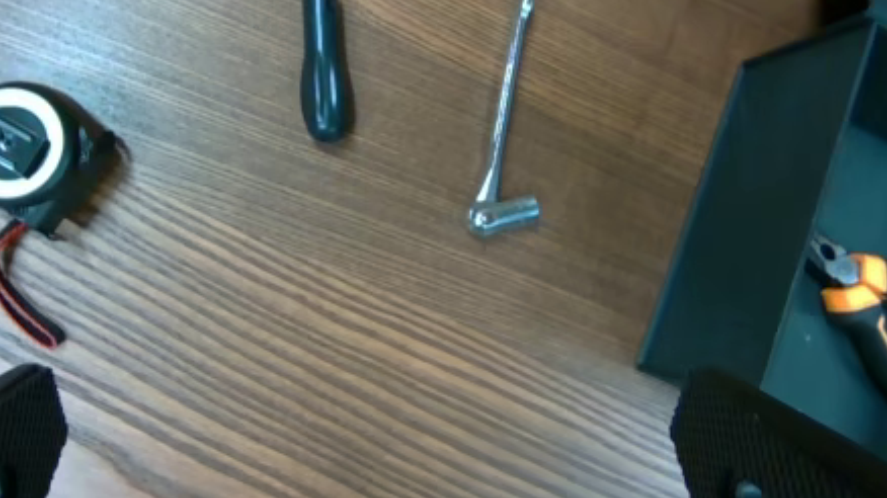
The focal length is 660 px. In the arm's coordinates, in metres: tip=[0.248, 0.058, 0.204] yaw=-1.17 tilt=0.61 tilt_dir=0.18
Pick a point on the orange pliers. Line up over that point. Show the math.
Orange pliers: at (861, 296)
Spot straight below the gripper: (300, 295)
Offset right in the picture ≈ 0.286 m
Offset up in the picture ≈ -0.001 m
Picture right, in the arm's axes = (cos(yaw), sin(yaw)) = (cos(-1.17), sin(-1.17)) = (0.390, -0.921)
Picture up, in the arm's axes = (-sin(yaw), cos(yaw)) = (0.921, 0.390)
Move = offset right * picture right + offset up * picture up = 0.286 * (0.390, -0.921) + (-0.001) * (0.921, 0.390) = (0.111, -0.264) m
Target = tip + move = (0.248, 0.058) + (0.111, -0.264) = (0.359, -0.206) m
Length of the move = sqrt(0.111^2 + (-0.264)^2) = 0.286 m
Lined up already (within 0.02 m)? 0.286 >= 0.02, so no
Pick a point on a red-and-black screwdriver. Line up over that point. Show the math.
Red-and-black screwdriver: at (325, 77)
Spot straight below the gripper: (300, 295)
Offset right in the picture ≈ 0.008 m
Offset up in the picture ≈ 0.101 m
Picture right, in the arm's axes = (cos(yaw), sin(yaw)) = (cos(-1.17), sin(-1.17)) = (0.390, -0.921)
Picture up, in the arm's axes = (-sin(yaw), cos(yaw)) = (0.921, 0.390)
Move = offset right * picture right + offset up * picture up = 0.008 * (0.390, -0.921) + 0.101 * (0.921, 0.390) = (0.096, 0.032) m
Target = tip + move = (0.248, 0.058) + (0.096, 0.032) = (0.344, 0.090) m
Length of the move = sqrt(0.096^2 + 0.032^2) = 0.101 m
Lined up already (within 0.02 m)? 0.101 >= 0.02, so no
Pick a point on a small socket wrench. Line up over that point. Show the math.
Small socket wrench: at (497, 215)
Spot straight below the gripper: (300, 295)
Offset right in the picture ≈ 0.093 m
Offset up in the picture ≈ 0.039 m
Picture right, in the arm's axes = (cos(yaw), sin(yaw)) = (cos(-1.17), sin(-1.17)) = (0.390, -0.921)
Picture up, in the arm's axes = (-sin(yaw), cos(yaw)) = (0.921, 0.390)
Move = offset right * picture right + offset up * picture up = 0.093 * (0.390, -0.921) + 0.039 * (0.921, 0.390) = (0.072, -0.070) m
Target = tip + move = (0.248, 0.058) + (0.072, -0.070) = (0.320, -0.012) m
Length of the move = sqrt(0.072^2 + (-0.070)^2) = 0.100 m
Lined up already (within 0.02 m)? 0.100 >= 0.02, so no
